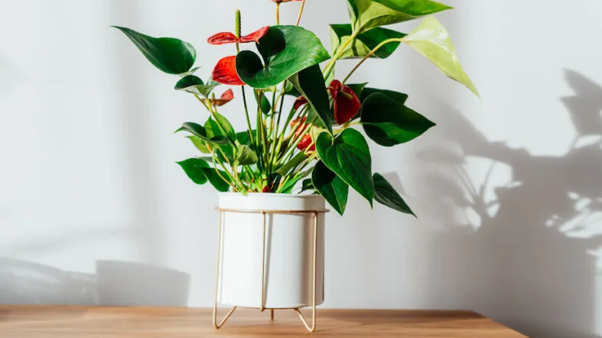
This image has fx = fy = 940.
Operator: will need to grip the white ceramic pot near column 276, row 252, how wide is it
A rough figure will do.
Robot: Approximately 13 centimetres
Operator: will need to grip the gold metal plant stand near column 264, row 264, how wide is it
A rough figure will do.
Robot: Approximately 15 centimetres
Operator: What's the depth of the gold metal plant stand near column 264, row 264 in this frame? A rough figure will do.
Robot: Approximately 115 centimetres
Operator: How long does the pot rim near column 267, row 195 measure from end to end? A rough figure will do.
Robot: Approximately 13 centimetres
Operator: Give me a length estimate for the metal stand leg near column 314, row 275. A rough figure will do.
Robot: Approximately 15 centimetres
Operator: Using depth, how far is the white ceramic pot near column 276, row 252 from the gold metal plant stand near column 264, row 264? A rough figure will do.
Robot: Approximately 2 centimetres
